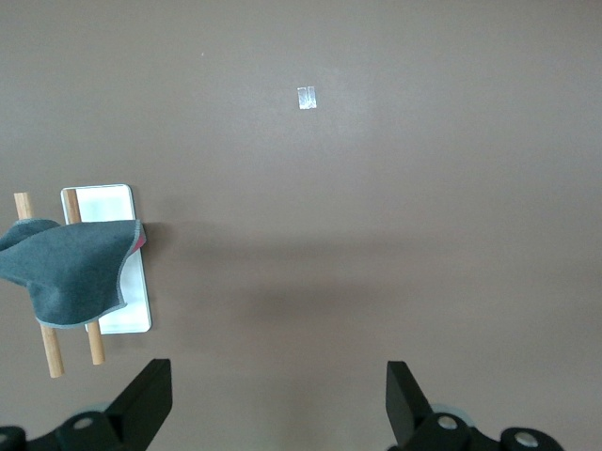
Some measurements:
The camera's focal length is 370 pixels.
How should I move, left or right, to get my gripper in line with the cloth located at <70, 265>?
left

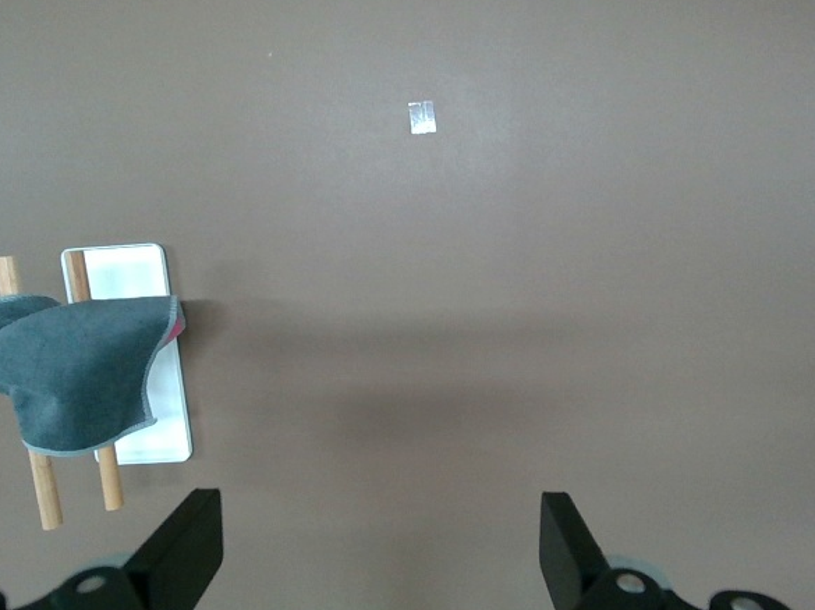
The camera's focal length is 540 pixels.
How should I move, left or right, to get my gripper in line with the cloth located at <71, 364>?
left

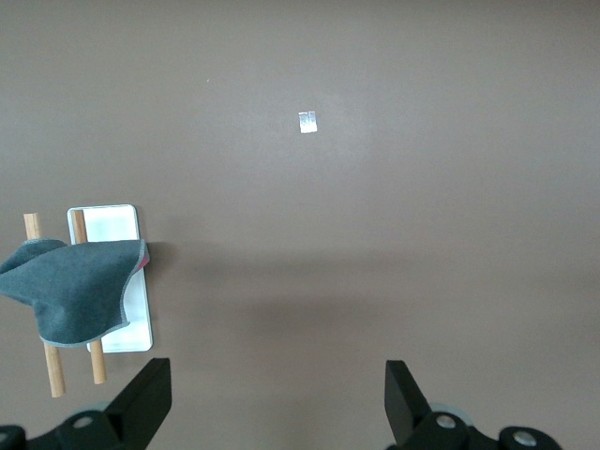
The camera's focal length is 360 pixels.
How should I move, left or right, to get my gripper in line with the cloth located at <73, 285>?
left

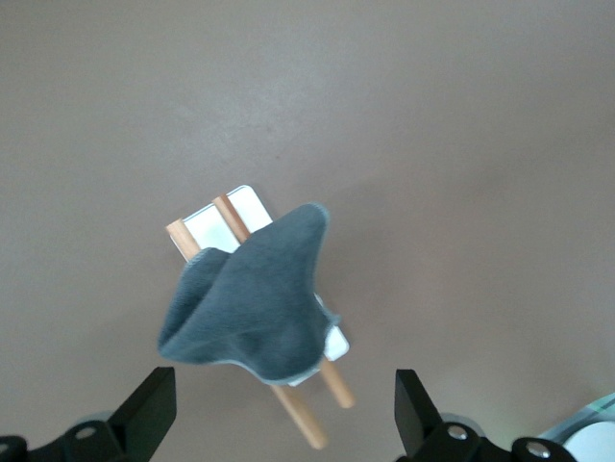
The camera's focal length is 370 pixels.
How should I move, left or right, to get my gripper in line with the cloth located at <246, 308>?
left

